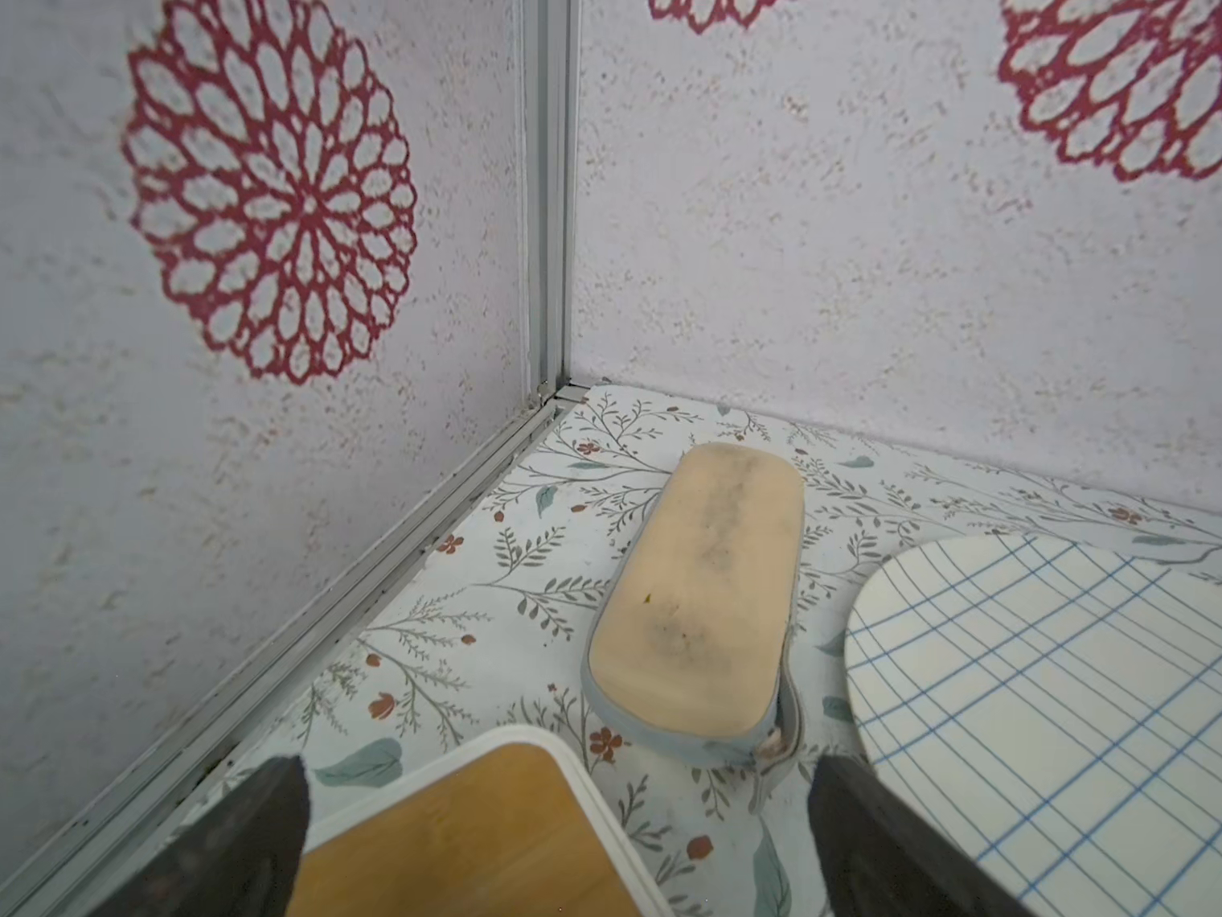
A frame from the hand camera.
Along the horizontal axis of the image, is the top plate @ (1127, 731) left or right of the oblong tan pouch?
Answer:
right
Is the oblong tan pouch too wide to be grasped by fingers that can open only to 0.03 m? Yes or no?
Answer:
yes
